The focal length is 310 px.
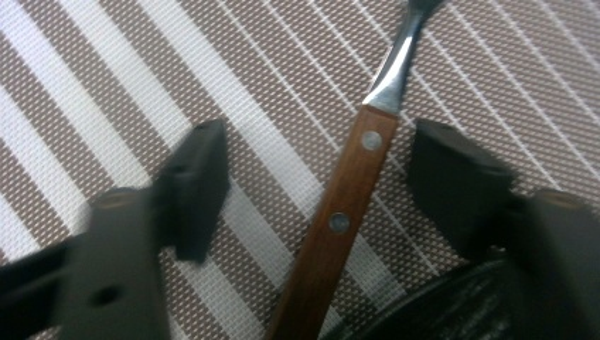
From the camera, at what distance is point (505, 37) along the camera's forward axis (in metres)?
0.108

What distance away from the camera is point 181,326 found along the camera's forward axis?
0.103 m

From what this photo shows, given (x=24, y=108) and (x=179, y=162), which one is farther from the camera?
(x=24, y=108)

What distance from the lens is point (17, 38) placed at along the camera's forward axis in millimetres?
109

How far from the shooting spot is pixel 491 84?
107 millimetres

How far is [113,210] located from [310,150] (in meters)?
0.061

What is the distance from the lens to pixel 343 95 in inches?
4.21

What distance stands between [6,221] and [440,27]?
0.545ft

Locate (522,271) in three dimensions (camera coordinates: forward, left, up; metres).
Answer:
(0.062, -0.045, -0.021)

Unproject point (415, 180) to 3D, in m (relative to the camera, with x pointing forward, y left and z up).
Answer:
(0.095, -0.036, -0.003)

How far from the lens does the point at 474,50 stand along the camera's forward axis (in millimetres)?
108

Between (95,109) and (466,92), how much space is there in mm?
130

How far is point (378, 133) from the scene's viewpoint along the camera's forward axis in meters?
0.094

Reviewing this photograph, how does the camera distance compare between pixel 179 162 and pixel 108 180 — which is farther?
pixel 108 180

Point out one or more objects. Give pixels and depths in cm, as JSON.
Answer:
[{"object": "striped mat", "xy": [106, 85], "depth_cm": 10.8}]

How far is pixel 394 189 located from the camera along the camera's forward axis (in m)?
0.105

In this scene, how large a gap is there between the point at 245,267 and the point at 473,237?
7.0 cm
